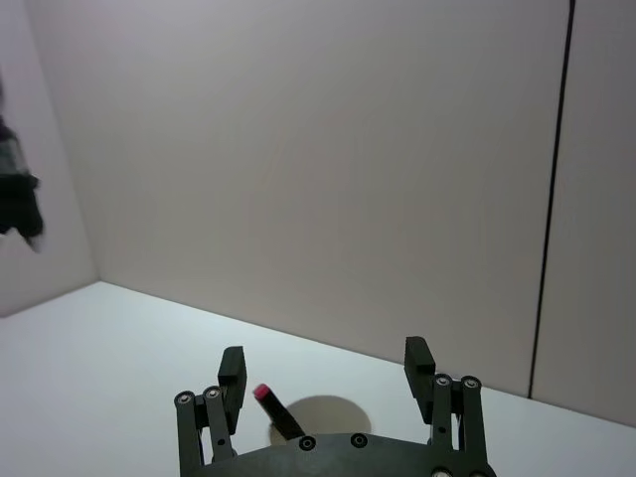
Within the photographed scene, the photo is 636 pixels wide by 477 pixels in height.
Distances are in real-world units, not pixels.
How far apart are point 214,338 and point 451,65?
548 millimetres

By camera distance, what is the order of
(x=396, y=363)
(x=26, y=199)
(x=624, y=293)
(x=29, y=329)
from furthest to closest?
(x=29, y=329), (x=396, y=363), (x=624, y=293), (x=26, y=199)

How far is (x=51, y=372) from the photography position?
621 mm

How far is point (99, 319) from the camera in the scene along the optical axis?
0.770 meters

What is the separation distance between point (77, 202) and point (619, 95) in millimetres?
989

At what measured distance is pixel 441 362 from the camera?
543 millimetres

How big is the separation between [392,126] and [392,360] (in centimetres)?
33.7

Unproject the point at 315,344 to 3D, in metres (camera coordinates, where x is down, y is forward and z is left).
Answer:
(0.173, 0.643, 0.001)

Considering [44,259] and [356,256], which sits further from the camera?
[44,259]

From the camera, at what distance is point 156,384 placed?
574 millimetres

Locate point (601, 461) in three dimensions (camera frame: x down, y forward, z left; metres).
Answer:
(0.229, 0.400, -0.294)

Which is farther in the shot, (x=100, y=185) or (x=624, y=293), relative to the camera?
(x=100, y=185)

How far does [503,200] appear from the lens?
17.22 inches

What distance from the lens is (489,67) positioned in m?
0.406

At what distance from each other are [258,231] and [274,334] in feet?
0.603

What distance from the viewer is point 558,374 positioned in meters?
0.463

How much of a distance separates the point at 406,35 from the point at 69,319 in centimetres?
79.4

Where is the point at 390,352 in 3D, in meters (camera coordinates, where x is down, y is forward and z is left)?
(0.169, 0.583, -0.110)

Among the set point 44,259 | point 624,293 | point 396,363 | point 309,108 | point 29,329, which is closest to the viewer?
point 624,293

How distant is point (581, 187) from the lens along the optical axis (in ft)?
1.291

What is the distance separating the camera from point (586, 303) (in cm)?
42.3

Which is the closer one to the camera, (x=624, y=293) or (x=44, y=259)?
(x=624, y=293)

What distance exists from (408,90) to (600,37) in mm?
182
